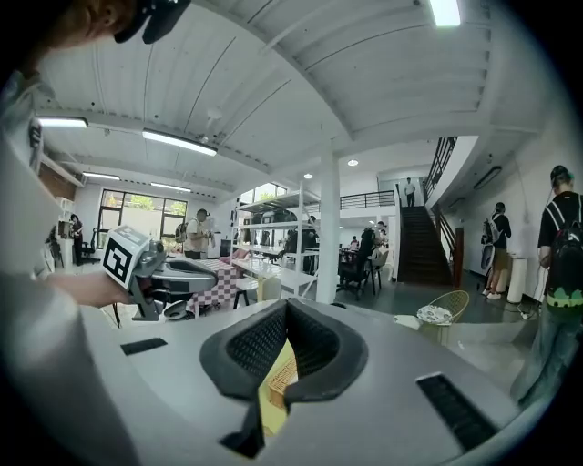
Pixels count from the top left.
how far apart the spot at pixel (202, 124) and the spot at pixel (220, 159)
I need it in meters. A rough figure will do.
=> 1.1 m
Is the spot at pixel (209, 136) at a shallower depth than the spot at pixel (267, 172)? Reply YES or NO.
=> YES
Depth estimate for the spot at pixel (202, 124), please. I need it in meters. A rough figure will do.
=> 1.6 m
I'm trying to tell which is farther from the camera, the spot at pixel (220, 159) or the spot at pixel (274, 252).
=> the spot at pixel (220, 159)
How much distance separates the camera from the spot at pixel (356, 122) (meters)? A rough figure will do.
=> 1.5 m
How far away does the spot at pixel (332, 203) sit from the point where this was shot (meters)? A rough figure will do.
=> 1.9 m
